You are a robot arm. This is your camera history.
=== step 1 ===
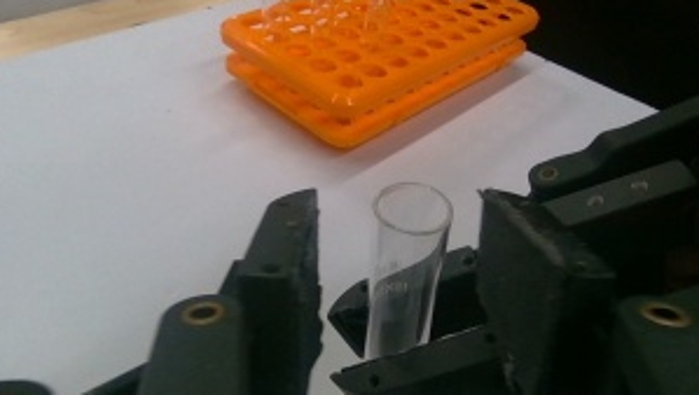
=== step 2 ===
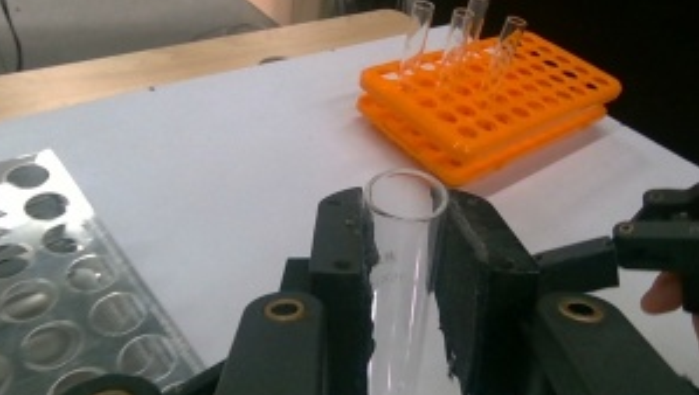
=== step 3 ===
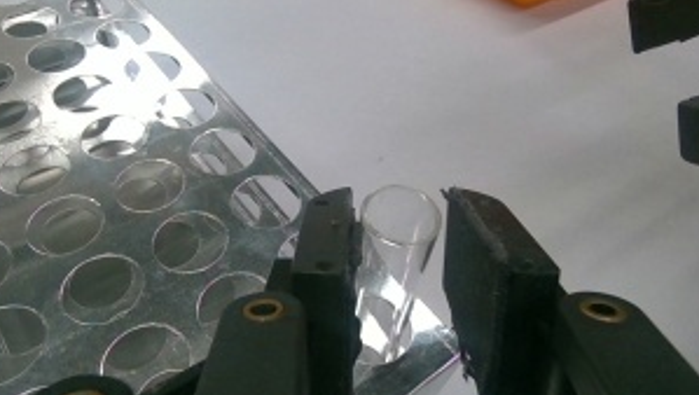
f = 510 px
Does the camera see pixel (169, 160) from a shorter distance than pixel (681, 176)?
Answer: Yes.
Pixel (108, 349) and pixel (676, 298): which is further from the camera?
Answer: It would be pixel (676, 298).
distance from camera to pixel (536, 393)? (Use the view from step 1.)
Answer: Around 7.7 centimetres.
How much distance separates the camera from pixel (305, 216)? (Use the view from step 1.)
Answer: Looks like 9.9 centimetres.
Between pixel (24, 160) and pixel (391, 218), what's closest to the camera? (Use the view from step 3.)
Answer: Pixel (391, 218), by the look of it.
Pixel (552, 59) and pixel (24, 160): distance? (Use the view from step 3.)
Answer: 29.1 centimetres
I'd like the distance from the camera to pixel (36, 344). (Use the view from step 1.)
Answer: I'd say 20.9 centimetres.
